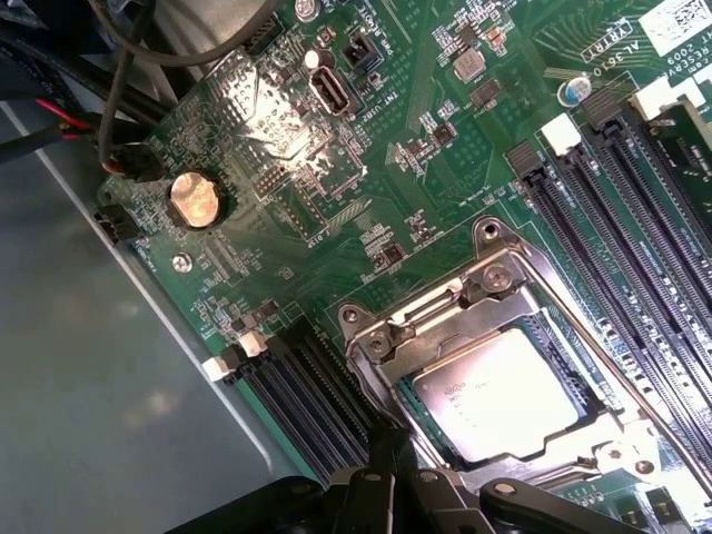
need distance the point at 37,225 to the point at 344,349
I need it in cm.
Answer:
12
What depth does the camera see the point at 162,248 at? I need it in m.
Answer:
0.18
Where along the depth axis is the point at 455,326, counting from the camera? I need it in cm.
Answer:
14
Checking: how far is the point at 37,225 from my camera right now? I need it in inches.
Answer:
6
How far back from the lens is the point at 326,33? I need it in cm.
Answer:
13
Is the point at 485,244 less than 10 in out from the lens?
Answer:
Yes
